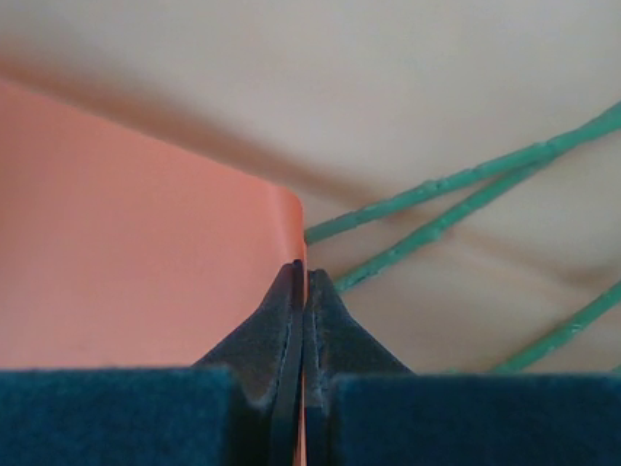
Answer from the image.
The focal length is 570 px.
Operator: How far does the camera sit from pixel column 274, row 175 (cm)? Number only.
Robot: 17.7
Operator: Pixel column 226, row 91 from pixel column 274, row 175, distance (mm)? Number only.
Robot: 31
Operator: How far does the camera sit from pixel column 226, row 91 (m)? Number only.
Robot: 0.177
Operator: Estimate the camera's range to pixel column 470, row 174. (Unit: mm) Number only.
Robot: 176
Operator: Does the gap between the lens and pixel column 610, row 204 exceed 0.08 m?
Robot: Yes.
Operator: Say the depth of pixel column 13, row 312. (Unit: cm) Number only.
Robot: 17.0
